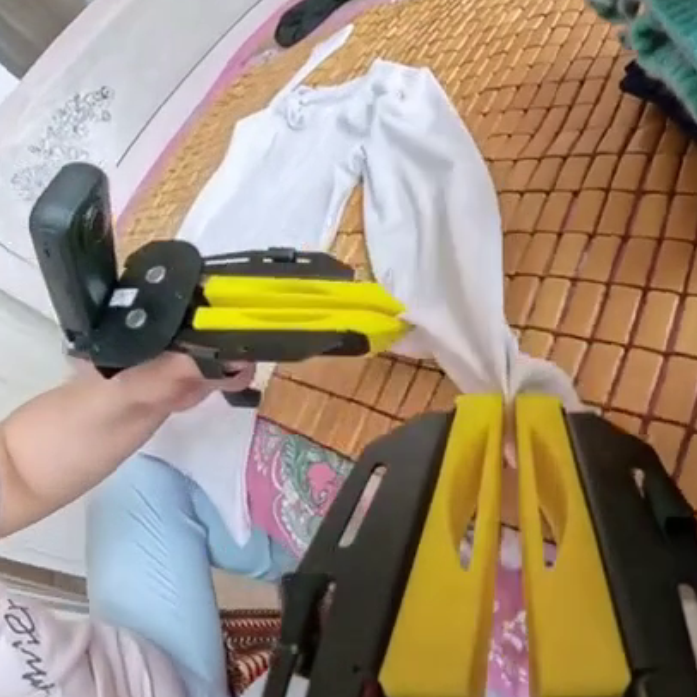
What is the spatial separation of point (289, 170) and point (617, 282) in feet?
1.87

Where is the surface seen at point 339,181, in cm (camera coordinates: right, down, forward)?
(-1.9, -21.1, 60.7)

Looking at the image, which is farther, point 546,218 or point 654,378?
point 546,218

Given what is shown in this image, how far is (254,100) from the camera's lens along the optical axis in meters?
1.17

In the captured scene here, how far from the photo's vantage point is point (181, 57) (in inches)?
60.29

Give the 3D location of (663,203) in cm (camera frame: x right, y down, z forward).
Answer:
(22.0, -11.3, 29.0)

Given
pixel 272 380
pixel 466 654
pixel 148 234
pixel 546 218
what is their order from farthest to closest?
pixel 148 234, pixel 272 380, pixel 546 218, pixel 466 654

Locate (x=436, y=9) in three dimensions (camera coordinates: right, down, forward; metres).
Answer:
(0.118, -0.627, 0.771)

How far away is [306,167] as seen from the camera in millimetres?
699

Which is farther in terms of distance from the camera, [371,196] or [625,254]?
[371,196]

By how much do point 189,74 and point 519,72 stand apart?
1.46m

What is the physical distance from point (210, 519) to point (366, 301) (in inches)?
26.70

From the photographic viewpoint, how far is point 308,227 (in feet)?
1.99

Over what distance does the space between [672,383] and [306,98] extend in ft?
2.69

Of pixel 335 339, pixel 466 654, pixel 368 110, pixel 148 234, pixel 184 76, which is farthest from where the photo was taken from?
pixel 184 76

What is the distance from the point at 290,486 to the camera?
0.44 meters

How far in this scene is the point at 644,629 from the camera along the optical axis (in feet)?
0.17

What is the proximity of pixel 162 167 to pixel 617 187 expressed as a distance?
147.6cm

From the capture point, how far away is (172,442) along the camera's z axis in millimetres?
630

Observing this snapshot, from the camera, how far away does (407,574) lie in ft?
0.24

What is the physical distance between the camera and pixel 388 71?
0.68 m
